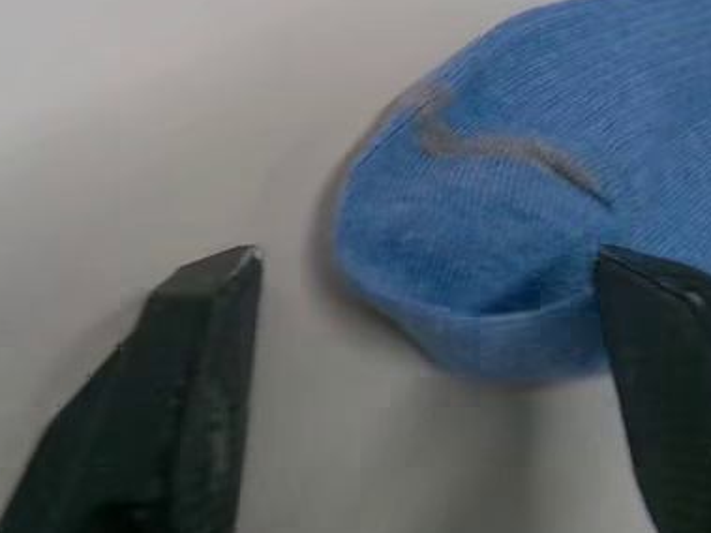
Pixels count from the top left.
[INFO] deeper of the surface at (68, 363) and the surface at (289, 209): the surface at (289, 209)
[INFO] the surface at (428, 231) depth value: 10.0 cm
[INFO] depth of the surface at (464, 303): 10.1 cm
[INFO] the surface at (507, 408) distance from lens: 11.5 cm
[INFO] the surface at (629, 45) vs the surface at (648, 443) nearer: the surface at (648, 443)
